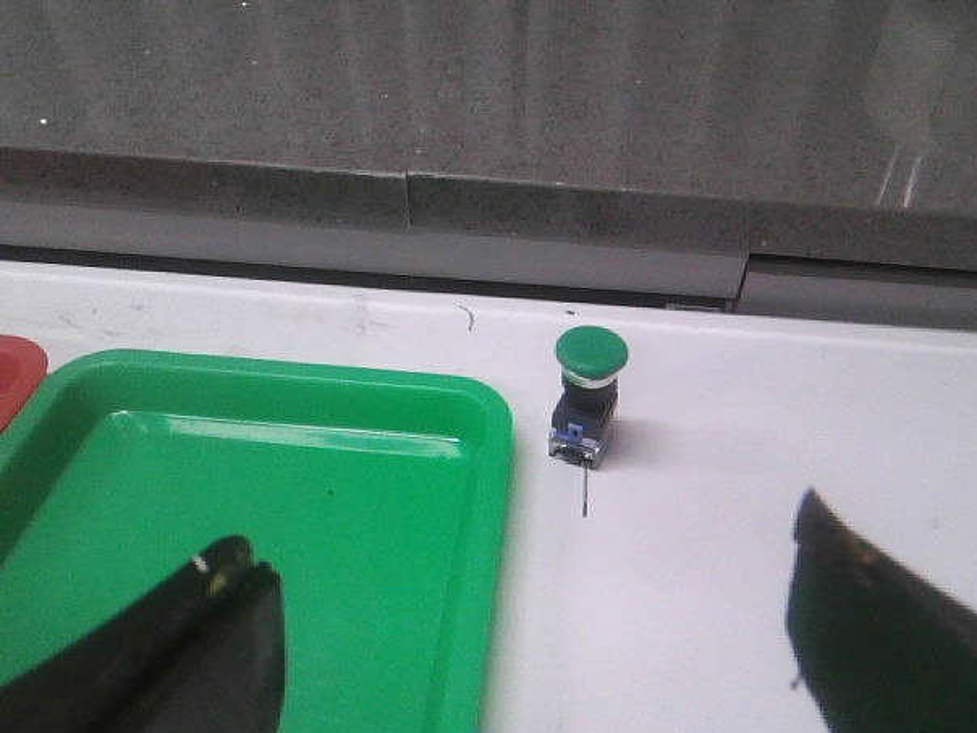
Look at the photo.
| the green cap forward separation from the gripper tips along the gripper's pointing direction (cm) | 28.9 |
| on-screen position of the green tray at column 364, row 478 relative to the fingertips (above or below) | above |
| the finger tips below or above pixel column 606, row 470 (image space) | below |
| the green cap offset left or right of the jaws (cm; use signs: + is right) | 3.5 |
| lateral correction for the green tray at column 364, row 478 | left |
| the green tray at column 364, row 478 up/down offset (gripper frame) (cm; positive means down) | 13.7 |
